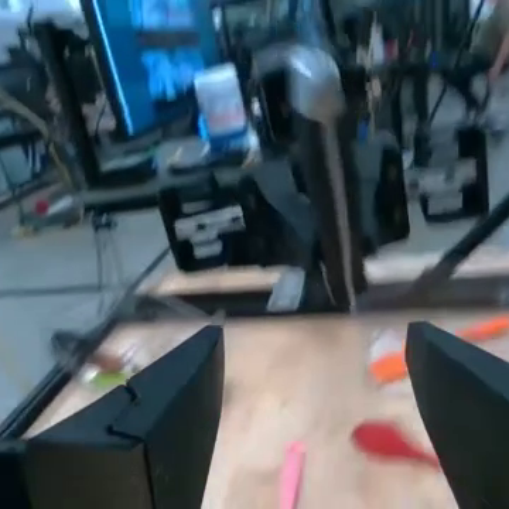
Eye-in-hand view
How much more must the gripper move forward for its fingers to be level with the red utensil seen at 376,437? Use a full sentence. The along-axis distance from the fingertips to the red utensil seen at 376,437 works out to 0.288 metres.
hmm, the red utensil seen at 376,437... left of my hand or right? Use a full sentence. Relative to my fingers, the red utensil seen at 376,437 is on my right.
